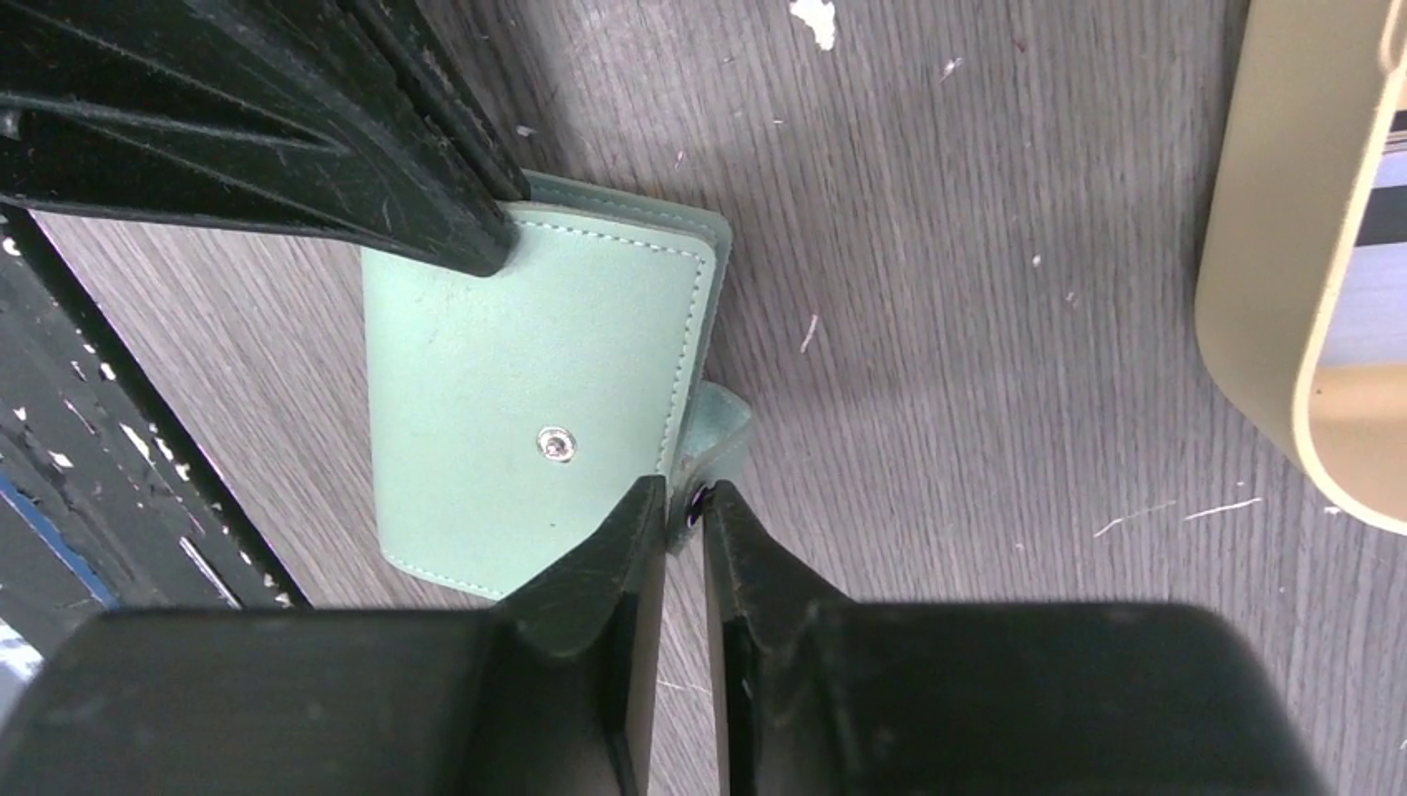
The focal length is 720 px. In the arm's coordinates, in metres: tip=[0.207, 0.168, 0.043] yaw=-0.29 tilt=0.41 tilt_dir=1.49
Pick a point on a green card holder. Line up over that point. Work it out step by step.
Green card holder: pixel (545, 402)
Spot straight below the gripper: (685, 463)
Error right in the image ≈ -0.031 m
Error up in the image ≈ 0.014 m
Image right, in the arm's axes = (cos(yaw), sin(yaw)) = (cos(-0.29), sin(-0.29)) = (0.958, -0.286)
Image up, in the arm's axes = (-sin(yaw), cos(yaw)) = (0.286, 0.958)
Move = error right · image right + error up · image up = -0.031 · (0.958, -0.286) + 0.014 · (0.286, 0.958) = (-0.026, 0.022) m
Goal = tip + move = (0.207, 0.168) + (-0.026, 0.022) = (0.181, 0.190) m
Distance to move = √((-0.026)² + 0.022²) = 0.034 m
Lined up already (within 0.02 m)? 0.034 ≥ 0.02, so no
